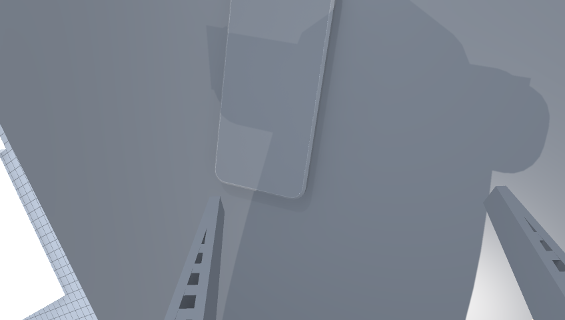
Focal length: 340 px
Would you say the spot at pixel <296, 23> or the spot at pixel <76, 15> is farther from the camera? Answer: The spot at pixel <76, 15>.
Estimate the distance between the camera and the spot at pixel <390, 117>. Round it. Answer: 0.21m.
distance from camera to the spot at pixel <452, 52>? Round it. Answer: 0.19m.
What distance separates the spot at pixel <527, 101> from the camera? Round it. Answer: 0.18m.
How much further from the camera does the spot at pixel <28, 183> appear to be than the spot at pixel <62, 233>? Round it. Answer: 1.08m.
